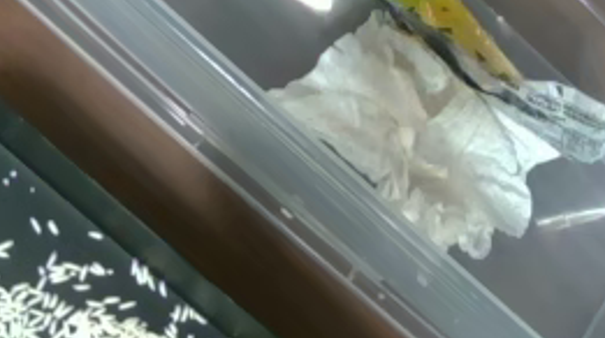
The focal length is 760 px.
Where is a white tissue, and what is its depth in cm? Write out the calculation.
Location: (411, 126)
Endpoints: (327, 52), (527, 224)
Span in the image = √((527 - 327)² + (224 - 52)²) = 264 px
Physical span ≈ 10.6 cm
Depth = focal length × physical span / span in the image = 760 × 10.6 / 264 = 30.5 cm
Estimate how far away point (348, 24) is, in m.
0.340
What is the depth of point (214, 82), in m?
0.228
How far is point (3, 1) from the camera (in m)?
0.303
